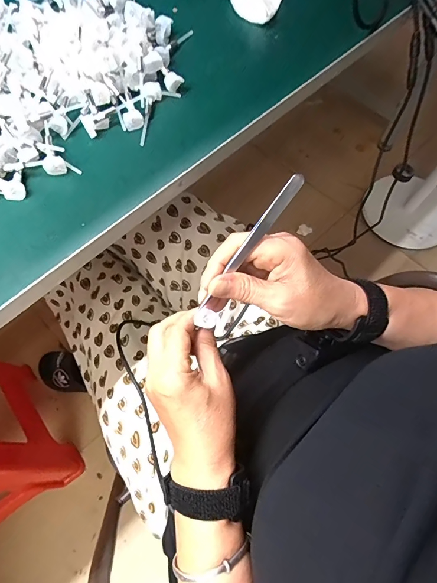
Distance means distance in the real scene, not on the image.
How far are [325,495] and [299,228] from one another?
996 mm

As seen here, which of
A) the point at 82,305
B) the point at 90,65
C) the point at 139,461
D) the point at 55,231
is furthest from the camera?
the point at 82,305

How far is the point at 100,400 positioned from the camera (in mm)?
446

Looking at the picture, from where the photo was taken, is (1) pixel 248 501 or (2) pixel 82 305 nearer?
(1) pixel 248 501

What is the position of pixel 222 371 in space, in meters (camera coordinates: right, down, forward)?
(0.003, 0.067, 0.281)

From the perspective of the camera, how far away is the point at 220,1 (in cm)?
43.8

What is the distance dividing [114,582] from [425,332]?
2.956 ft

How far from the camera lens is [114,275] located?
0.52 m

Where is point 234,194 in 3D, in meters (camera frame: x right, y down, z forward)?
(0.052, -0.319, 1.177)

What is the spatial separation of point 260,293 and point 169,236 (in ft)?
0.84

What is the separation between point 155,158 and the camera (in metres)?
0.33

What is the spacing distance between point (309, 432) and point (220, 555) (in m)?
0.11

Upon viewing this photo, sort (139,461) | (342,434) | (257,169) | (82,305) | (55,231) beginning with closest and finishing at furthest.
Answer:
(342,434) < (55,231) < (139,461) < (82,305) < (257,169)

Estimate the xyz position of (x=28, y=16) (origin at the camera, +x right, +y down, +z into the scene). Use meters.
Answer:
(-0.197, -0.282, 0.370)

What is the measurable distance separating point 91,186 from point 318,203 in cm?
95.1

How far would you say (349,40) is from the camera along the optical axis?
39.5cm

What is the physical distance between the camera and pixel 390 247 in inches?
43.61

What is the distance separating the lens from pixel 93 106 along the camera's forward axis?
1.121 ft

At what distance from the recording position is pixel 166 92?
37.0 cm

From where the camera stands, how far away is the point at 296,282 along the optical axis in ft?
0.88

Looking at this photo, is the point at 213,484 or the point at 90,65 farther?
the point at 90,65

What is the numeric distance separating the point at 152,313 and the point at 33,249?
0.749 ft

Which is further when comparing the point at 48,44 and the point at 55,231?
the point at 48,44
